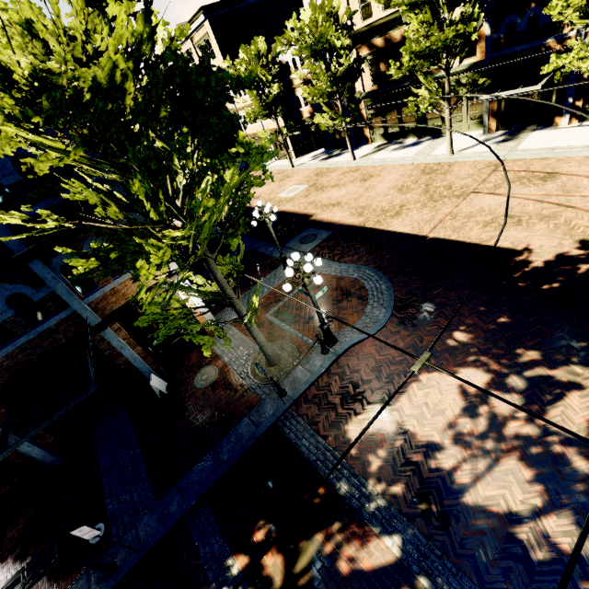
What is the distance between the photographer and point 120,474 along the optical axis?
8.98m

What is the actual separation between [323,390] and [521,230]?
9.79 meters

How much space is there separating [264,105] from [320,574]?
29201 mm

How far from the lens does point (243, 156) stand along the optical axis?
6.34m

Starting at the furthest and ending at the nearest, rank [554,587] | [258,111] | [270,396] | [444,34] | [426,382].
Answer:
[258,111] > [444,34] > [270,396] > [426,382] > [554,587]

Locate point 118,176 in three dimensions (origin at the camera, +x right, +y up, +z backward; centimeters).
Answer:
(-339, 228, -567)

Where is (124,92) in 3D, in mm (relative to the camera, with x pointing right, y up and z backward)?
(-2642, 3143, -4582)

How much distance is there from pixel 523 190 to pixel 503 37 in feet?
31.6

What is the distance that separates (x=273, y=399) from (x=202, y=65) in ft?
27.1

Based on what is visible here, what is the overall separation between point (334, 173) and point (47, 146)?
2191 cm

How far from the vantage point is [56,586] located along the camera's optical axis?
23.6ft

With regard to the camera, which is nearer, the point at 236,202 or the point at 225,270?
the point at 236,202

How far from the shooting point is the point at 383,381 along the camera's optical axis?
332 inches

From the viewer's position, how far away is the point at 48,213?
5480 millimetres

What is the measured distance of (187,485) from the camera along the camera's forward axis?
7969 mm

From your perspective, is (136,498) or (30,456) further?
(30,456)

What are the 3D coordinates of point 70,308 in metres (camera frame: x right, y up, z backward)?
(-7.01, -0.45, -9.22)

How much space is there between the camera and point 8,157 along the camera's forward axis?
7.47 metres

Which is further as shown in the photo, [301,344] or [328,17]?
[328,17]

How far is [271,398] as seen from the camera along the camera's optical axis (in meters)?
9.19

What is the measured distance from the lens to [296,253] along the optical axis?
7.95m

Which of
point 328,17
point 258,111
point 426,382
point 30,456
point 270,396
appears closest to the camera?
point 426,382

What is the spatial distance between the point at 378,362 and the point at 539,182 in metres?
11.8
